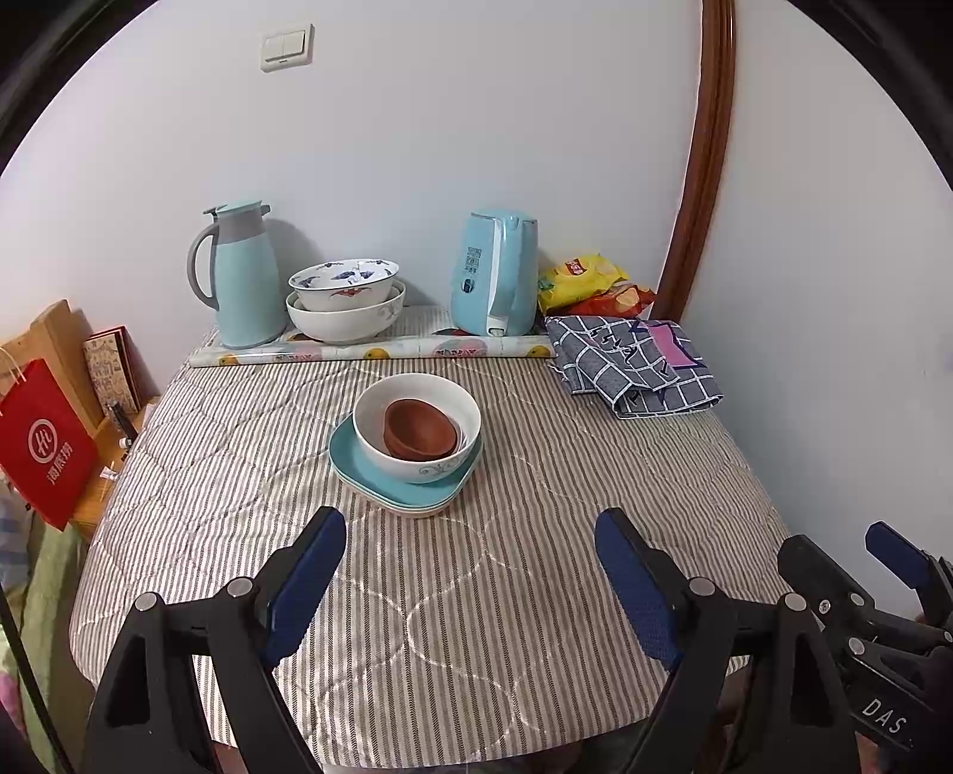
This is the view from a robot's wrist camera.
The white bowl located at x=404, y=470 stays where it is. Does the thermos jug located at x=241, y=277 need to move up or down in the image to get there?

down

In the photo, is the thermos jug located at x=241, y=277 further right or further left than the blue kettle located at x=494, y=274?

left

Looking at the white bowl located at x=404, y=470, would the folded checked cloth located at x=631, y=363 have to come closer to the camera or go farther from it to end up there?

closer

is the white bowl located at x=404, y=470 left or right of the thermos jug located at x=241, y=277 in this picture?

right

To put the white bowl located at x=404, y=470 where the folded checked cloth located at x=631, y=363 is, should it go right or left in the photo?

right

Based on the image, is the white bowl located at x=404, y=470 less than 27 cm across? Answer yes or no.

Yes.

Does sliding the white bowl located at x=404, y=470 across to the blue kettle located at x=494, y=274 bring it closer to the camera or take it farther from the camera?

farther

